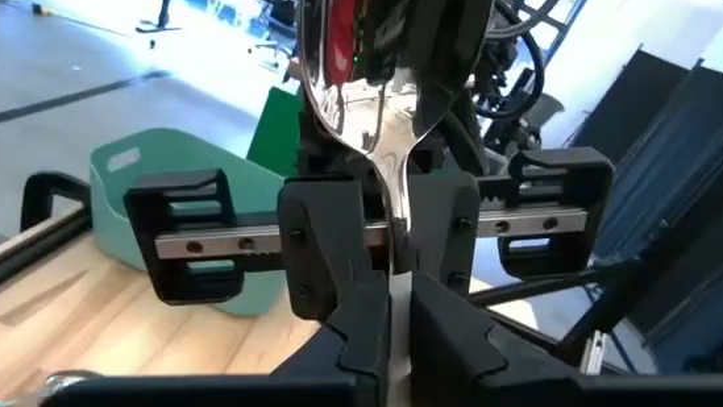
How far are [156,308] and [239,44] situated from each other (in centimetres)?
433.9

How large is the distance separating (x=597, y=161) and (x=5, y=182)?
2204 millimetres

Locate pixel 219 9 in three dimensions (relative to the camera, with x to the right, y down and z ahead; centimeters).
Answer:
(-141.2, -191.6, 424.8)

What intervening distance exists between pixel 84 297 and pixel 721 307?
3313 millimetres

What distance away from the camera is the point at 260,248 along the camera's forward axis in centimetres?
16.9

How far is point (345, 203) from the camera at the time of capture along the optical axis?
0.485 feet

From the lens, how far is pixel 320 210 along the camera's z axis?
0.147 meters

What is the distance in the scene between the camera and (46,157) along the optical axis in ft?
6.449

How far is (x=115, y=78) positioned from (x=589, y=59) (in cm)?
420.7

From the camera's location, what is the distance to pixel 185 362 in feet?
1.450

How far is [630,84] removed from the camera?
404.7 centimetres

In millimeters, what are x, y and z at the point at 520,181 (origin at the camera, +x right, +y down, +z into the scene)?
(62, -9, 167)

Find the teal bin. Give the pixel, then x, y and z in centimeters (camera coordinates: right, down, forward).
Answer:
(192, 154), at (-24.5, -7.0, 61.8)

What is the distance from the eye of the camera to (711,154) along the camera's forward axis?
10.053 feet

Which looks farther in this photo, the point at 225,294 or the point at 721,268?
the point at 721,268

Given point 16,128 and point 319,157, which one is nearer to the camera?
point 319,157

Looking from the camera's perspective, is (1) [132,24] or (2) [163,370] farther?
(1) [132,24]

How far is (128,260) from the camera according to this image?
515 millimetres
